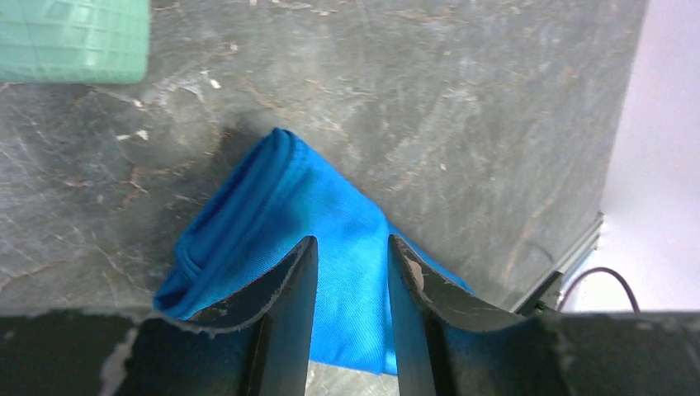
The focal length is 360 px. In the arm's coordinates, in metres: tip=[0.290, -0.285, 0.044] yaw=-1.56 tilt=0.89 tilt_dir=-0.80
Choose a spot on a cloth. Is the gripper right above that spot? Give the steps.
Cloth: at (285, 200)
Where the gripper would land: (315, 226)
Gap right in the image ≈ -0.015 m
Gap up in the image ≈ 0.016 m
Image right, in the arm's axes = (cos(yaw), sin(yaw)) = (cos(-1.56), sin(-1.56)) = (0.011, -1.000)
Image up, in the arm's axes = (-sin(yaw), cos(yaw)) = (1.000, 0.011)
Move = gap right × image right + gap up × image up = -0.015 × (0.011, -1.000) + 0.016 × (1.000, 0.011) = (0.016, 0.015) m
New position = tip + move = (0.290, -0.285) + (0.016, 0.015) = (0.306, -0.270) m
Length of the move = √(0.016² + 0.015²) = 0.022 m
Lined up (within 0.02 m)? 0.022 ≥ 0.02, so no
